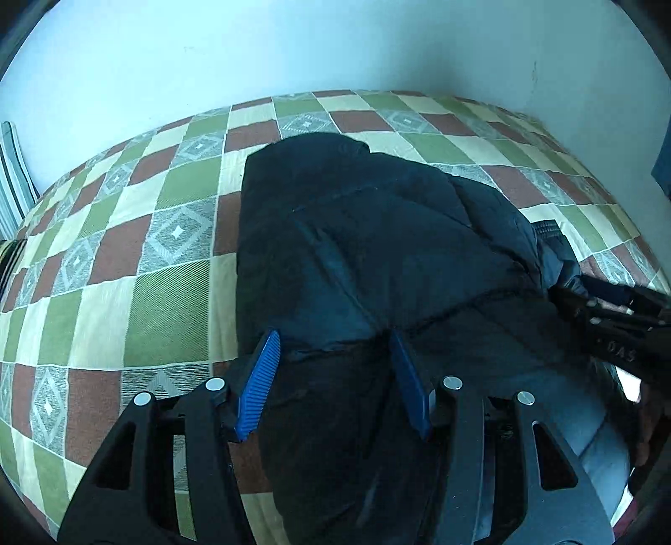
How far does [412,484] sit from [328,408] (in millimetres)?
50

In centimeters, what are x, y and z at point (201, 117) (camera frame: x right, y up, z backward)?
(-32.0, 36.3, -47.2)

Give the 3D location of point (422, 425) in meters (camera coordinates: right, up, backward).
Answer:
(0.025, -0.046, -0.064)

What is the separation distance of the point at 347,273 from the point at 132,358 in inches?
8.43

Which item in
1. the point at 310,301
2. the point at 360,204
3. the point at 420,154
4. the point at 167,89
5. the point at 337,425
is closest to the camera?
the point at 337,425

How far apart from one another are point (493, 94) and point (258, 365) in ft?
3.227

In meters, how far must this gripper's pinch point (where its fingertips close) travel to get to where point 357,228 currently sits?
0.058

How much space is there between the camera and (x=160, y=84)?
41.6 cm

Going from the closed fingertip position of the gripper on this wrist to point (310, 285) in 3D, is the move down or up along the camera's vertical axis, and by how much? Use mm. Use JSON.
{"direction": "up", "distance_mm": 28}

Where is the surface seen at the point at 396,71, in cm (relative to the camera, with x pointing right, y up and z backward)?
(16.5, 54.4, -53.9)

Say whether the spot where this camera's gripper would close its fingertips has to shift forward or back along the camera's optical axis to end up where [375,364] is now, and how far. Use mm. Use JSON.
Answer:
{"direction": "back", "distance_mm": 22}

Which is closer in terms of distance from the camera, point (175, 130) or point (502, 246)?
point (502, 246)

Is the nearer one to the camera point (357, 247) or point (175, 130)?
point (357, 247)

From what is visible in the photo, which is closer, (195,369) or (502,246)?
(502,246)

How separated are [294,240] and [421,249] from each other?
2.59 inches

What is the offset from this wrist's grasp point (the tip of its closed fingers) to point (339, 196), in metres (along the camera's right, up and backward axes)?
(0.002, 0.078, -0.016)

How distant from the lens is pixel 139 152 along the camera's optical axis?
1.325ft

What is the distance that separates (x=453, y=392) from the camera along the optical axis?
67 mm

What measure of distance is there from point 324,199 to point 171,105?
26.39 inches

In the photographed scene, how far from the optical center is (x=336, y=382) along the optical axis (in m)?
0.105

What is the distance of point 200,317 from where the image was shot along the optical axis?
204 millimetres

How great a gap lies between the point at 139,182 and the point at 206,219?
213mm

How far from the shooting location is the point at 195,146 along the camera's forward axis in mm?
383

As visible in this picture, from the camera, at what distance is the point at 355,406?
9.8cm

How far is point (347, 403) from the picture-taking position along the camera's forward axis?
3.90 inches

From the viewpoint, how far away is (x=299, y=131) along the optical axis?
395mm

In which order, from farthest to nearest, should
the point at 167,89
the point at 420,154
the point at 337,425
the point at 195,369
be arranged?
the point at 167,89
the point at 420,154
the point at 195,369
the point at 337,425
